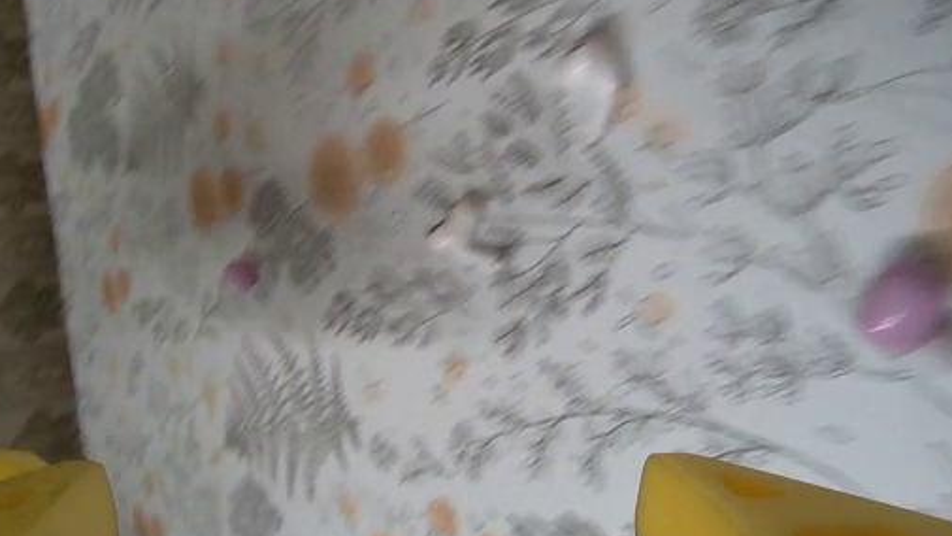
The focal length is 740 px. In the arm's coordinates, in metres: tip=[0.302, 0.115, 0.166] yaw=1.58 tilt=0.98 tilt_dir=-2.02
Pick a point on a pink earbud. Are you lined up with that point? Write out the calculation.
Pink earbud: at (903, 301)
Going straight down, the gripper lands at: (853, 317)
Offset right in the picture ≈ 0.012 m
Offset up in the picture ≈ 0.007 m
Picture right, in the arm's axes = (cos(yaw), sin(yaw)) = (cos(1.58), sin(1.58)) = (-0.009, 1.000)
Picture up, in the arm's axes = (-sin(yaw), cos(yaw)) = (-1.000, -0.009)
Move = offset right × picture right + offset up × picture up = 0.012 × (-0.009, 1.000) + 0.007 × (-1.000, -0.009) = (-0.007, 0.012) m
Target = tip + move = (0.302, 0.115) + (-0.007, 0.012) = (0.295, 0.127) m
Distance to move = √((-0.007)² + 0.012²) = 0.014 m
Lined up (within 0.02 m)? 0.014 < 0.02, so yes
